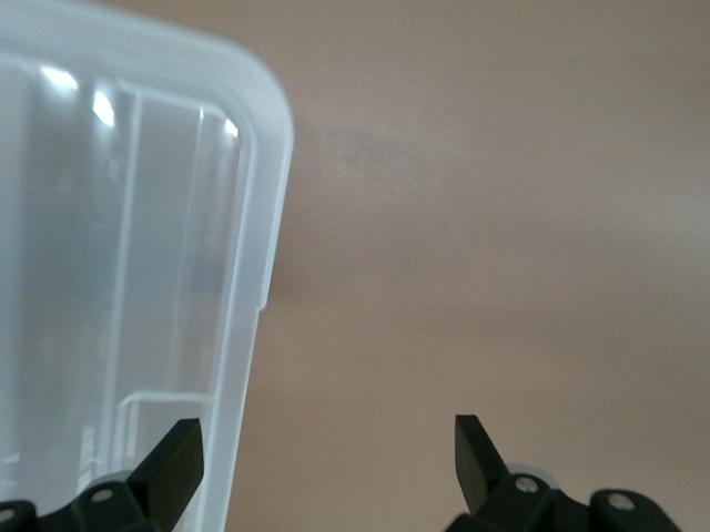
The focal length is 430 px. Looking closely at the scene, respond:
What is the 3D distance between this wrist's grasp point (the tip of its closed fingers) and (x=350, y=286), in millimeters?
237

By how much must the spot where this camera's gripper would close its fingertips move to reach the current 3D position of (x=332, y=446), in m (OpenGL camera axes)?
(-0.015, -0.121, -0.269)

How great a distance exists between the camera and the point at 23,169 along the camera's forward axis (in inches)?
12.44

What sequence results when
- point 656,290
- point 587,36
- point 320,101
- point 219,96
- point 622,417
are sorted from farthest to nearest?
1. point 622,417
2. point 656,290
3. point 587,36
4. point 320,101
5. point 219,96

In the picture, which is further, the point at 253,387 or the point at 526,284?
the point at 526,284

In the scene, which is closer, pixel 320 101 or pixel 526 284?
pixel 320 101

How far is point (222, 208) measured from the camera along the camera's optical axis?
357mm

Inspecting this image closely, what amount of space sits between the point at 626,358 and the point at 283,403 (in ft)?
1.262

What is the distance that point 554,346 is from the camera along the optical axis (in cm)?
46.0

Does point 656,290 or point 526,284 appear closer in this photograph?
point 526,284

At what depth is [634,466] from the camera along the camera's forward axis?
0.526 metres

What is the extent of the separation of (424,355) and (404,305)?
0.191 feet

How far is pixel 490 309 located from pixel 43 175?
15.89 inches

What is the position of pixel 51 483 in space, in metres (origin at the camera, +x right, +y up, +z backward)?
(-0.265, -0.187, -0.368)

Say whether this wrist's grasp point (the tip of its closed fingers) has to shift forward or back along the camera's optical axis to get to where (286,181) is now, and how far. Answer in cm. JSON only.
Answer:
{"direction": "forward", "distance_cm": 20.0}

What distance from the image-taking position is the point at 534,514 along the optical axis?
0.307 ft

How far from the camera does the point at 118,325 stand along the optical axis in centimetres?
35.7

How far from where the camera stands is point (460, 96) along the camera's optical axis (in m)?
0.378

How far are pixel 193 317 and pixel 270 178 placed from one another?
13.7 cm

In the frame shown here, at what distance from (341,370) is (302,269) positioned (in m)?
0.108

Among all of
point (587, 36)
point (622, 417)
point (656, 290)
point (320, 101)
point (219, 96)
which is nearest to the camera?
point (219, 96)

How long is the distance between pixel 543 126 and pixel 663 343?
297 millimetres

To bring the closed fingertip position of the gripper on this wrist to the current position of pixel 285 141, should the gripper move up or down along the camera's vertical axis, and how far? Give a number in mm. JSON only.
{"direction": "up", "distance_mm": 165}

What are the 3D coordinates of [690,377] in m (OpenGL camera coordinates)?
(0.400, -0.132, -0.511)

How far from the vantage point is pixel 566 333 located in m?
0.459

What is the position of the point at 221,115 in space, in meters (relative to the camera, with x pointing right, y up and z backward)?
(-0.109, 0.121, -0.340)

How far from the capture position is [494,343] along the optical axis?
0.443 m
